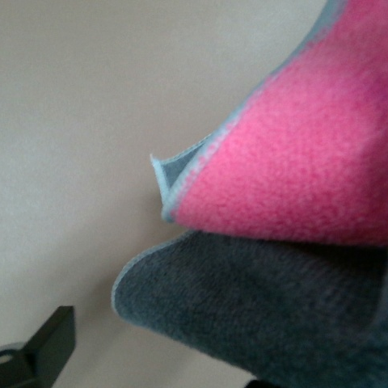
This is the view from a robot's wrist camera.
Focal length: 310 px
The straight-line distance between the surface at (312, 321) and the towel located at (301, 307) is 0.005 m.
The distance of the surface at (29, 166) from the surface at (12, 302) is about 0.117 m.
Of the surface at (170, 316) and the towel located at (301, 307), the shallower in depth is the towel located at (301, 307).
The camera sees the surface at (107, 295) at a depth of 0.285 m.
The range from the camera to the surface at (12, 302) is 0.255 m.
